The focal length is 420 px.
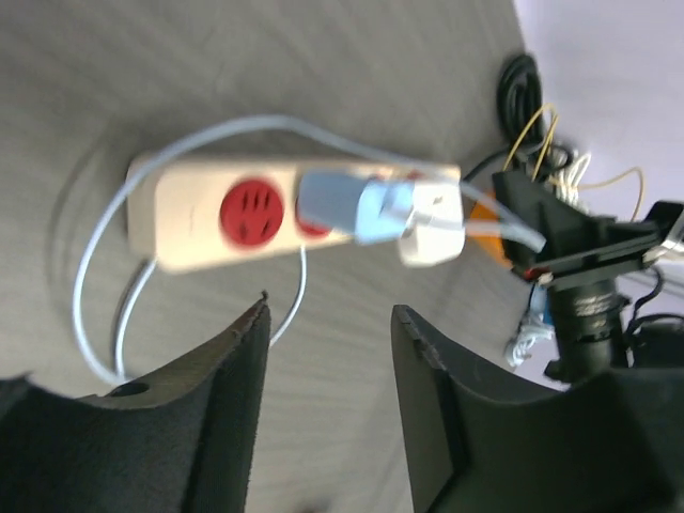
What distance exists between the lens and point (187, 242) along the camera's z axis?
0.185 metres

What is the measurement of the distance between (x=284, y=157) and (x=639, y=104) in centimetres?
38.2

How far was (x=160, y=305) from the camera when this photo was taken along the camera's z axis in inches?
8.75

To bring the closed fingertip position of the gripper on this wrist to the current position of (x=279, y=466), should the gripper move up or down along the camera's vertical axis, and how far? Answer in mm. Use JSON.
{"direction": "down", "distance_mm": 160}

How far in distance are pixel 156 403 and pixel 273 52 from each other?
7.96 inches

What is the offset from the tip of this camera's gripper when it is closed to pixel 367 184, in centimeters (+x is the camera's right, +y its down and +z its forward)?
(1.4, -5.2, 4.3)

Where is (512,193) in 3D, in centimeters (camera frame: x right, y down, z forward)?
(13.8, -5.3, 34.0)

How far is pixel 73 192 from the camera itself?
17.4cm

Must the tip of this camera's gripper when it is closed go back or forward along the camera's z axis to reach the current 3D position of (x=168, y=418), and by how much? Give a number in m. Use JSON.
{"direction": "back", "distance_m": 0.093}

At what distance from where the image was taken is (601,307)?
1.114 ft

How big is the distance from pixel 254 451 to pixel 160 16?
294mm

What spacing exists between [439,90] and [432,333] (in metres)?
0.273

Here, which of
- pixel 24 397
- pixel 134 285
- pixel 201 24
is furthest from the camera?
pixel 134 285

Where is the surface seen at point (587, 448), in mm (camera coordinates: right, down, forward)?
(25, 19, 42)

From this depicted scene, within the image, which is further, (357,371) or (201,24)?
(357,371)

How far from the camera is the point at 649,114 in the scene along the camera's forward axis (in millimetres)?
421

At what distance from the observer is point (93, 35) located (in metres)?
0.160

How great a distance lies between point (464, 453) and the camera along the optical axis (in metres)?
0.069

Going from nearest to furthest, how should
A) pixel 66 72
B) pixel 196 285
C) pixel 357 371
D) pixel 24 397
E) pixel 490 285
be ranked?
pixel 24 397 < pixel 66 72 < pixel 196 285 < pixel 357 371 < pixel 490 285

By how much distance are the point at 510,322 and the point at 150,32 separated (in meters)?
0.660

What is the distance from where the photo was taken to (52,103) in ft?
0.519

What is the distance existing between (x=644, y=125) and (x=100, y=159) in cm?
50.8

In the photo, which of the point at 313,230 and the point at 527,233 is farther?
the point at 527,233

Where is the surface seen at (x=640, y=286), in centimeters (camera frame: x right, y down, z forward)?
(58.2, 5.5, 81.1)

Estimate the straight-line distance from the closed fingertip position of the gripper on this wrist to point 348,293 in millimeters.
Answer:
191

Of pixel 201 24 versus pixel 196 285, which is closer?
pixel 201 24

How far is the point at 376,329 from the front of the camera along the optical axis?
393 mm
